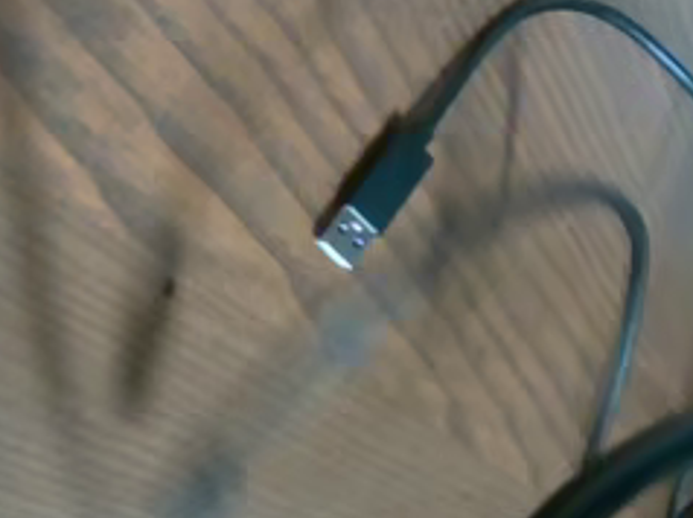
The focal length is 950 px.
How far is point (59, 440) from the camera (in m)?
0.22
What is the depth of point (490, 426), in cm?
37.6
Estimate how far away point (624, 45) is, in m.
0.33
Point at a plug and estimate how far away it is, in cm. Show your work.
Location: (382, 178)
Edges: (327, 254), (418, 133)
Size in pixels = sqrt((418 - 327)**2 + (254 - 133)**2) = 151 px
Physical size ~ 4.3 cm
Distance = focal length * physical size / size in pixels = 950 * 4.3 / 151 = 27.1 cm
